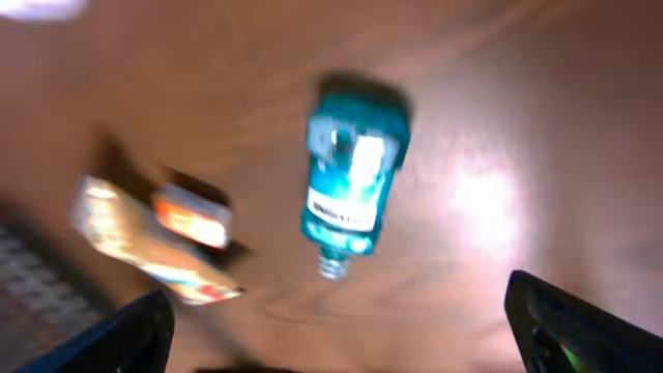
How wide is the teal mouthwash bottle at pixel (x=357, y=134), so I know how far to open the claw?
around 0.067 meters
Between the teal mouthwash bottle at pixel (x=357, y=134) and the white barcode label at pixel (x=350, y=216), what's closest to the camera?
the teal mouthwash bottle
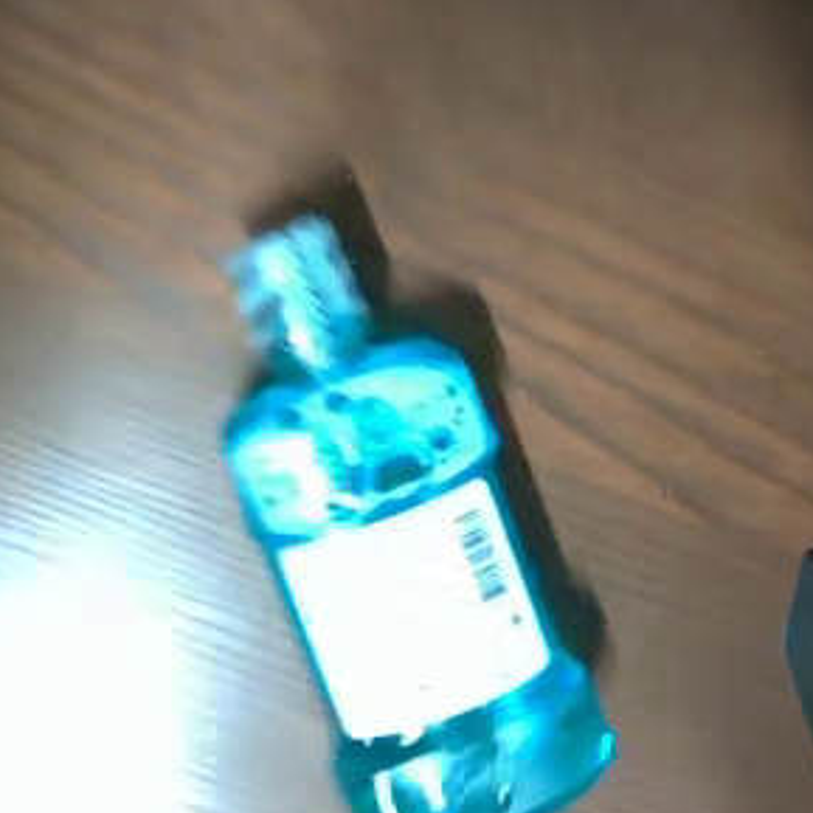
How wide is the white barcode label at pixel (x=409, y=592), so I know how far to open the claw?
around 0.058 meters
